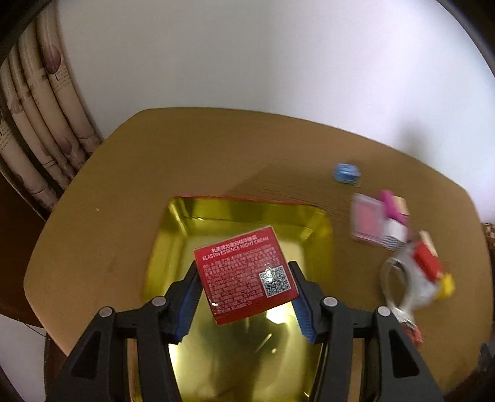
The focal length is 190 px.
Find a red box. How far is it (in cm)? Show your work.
Location: (247, 273)
Opposite edges: (203, 289), (286, 261)
Size in the image = sqrt((286 - 203)**2 + (289 - 261)**2) = 88 px
Real size ~ 4.8 cm
Distance from the camera = focal length * real size / size in the image = 190 * 4.8 / 88 = 10.4 cm
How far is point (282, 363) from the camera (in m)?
0.16
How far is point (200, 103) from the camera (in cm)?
45.2
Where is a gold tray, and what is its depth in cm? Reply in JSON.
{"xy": [173, 247], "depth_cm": 23.0}
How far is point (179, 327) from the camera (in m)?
0.07
